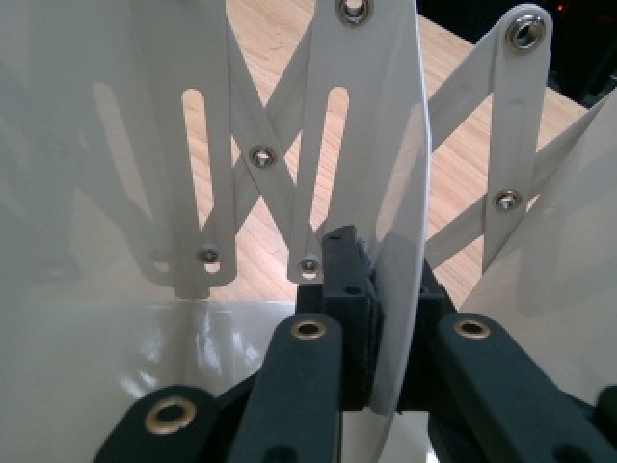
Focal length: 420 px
**Question:** Which is nearest the camera out of pixel (606,112) and pixel (270,280)?
[a] pixel (270,280) [b] pixel (606,112)
**Answer:** [b]

**Question:** Now find how far pixel (378,97) is from pixel (270,280).
[a] 8.0 centimeters [b] 15.2 centimeters
**Answer:** [b]

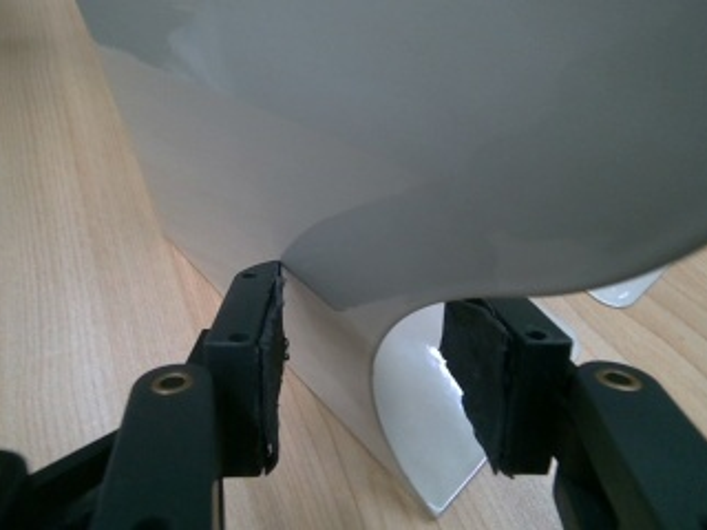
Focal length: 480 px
**Question:** Which is nearest the camera out of pixel (133,166) and pixel (91,493)?
[a] pixel (91,493) [b] pixel (133,166)
**Answer:** [a]

**Question:** Now find how far pixel (261,405) is from pixel (58,354).
[a] 32.0 centimeters [b] 11.7 centimeters [c] 7.1 centimeters [d] 19.3 centimeters
**Answer:** [b]

